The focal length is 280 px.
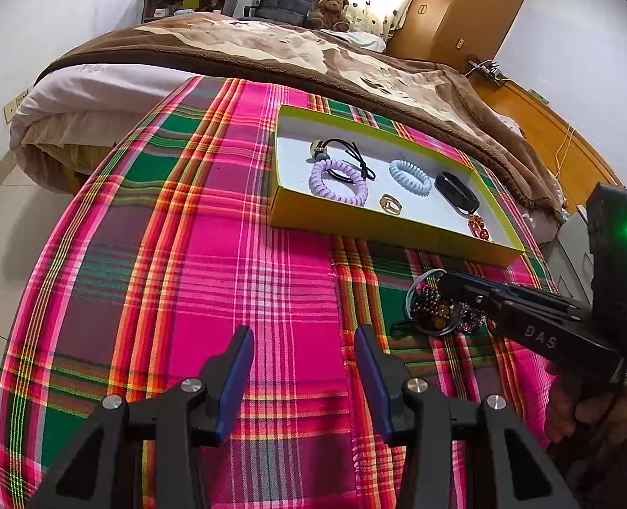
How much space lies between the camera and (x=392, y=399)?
0.238ft

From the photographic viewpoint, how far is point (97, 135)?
394 millimetres

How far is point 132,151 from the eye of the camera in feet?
0.617

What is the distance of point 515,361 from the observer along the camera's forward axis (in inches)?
7.44

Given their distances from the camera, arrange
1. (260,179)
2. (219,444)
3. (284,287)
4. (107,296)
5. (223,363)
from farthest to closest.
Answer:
(260,179), (284,287), (107,296), (223,363), (219,444)

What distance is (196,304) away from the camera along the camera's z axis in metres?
0.139

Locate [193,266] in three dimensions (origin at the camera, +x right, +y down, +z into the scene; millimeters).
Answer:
(-71, 7, 152)

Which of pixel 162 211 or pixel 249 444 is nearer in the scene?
pixel 249 444

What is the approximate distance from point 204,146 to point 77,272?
15.6 centimetres

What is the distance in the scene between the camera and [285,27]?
1261 mm

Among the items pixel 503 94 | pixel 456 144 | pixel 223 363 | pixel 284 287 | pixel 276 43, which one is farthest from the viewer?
pixel 503 94

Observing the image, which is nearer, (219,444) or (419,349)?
(219,444)

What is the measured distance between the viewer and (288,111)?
0.261 metres

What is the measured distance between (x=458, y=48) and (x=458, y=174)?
1.967 m

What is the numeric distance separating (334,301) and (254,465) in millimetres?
106

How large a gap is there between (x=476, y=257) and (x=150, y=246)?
10.98 inches

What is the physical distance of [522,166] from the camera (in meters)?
0.736

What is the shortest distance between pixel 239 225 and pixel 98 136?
0.493 m

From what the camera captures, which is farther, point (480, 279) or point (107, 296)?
point (480, 279)

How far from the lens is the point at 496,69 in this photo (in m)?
1.295

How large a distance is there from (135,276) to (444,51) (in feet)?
7.327

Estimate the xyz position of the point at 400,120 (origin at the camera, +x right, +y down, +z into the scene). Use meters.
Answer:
(0.189, -0.290, 0.529)

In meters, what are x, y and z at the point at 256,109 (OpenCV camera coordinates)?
(-0.068, -0.178, 0.299)
